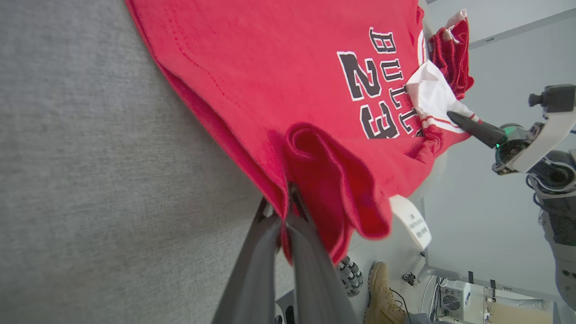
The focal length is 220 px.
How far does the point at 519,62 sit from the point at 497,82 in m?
0.110

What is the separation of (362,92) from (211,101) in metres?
0.164

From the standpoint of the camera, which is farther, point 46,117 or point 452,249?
point 452,249

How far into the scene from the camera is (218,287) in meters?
0.131

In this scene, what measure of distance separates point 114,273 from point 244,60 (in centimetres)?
13.1

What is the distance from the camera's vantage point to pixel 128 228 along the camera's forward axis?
9.7 centimetres

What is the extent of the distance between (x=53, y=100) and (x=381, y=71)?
278 millimetres

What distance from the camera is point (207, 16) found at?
0.120 metres

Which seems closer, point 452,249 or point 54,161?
point 54,161

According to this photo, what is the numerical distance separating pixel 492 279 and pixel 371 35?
1478mm

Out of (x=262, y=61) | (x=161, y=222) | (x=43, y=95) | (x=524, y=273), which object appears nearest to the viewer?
(x=43, y=95)

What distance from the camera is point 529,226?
973 millimetres

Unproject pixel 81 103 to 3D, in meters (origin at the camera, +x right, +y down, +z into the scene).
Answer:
(-0.082, -0.028, 0.084)

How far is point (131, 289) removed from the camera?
3.93 inches

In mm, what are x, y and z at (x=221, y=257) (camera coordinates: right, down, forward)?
(-39, 51, 131)

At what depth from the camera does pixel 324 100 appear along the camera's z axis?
0.180 m

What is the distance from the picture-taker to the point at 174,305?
114 millimetres

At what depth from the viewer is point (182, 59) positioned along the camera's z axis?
0.110 m

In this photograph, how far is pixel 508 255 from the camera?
1.041 meters

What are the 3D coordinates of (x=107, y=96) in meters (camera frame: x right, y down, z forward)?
(-0.076, -0.032, 0.090)

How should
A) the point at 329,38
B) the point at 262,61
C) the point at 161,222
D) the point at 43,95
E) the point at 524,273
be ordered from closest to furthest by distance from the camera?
the point at 43,95
the point at 161,222
the point at 262,61
the point at 329,38
the point at 524,273

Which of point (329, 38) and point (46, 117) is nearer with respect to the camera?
point (46, 117)

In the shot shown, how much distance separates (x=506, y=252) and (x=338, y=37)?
56.90 inches
